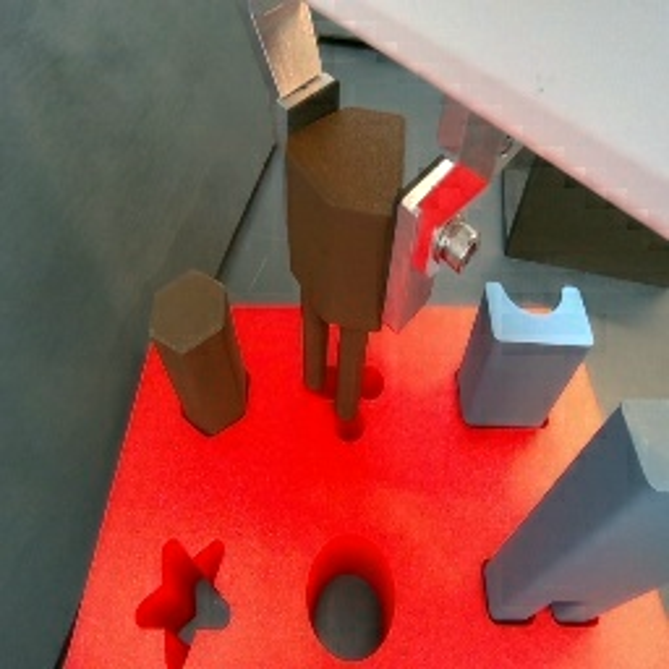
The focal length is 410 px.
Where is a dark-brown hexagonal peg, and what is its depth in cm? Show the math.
Pixel: (194, 335)
Endpoints: (164, 362), (235, 344)
Apparent size = √((235 − 164)² + (362 − 344)²) = 73 px
True size ≈ 2.9 cm
Depth = focal length × true size / apparent size = 410 × 2.9 / 73 = 16.3 cm
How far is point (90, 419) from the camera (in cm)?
22.2
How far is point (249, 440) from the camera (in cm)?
19.5
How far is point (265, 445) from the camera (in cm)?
19.4
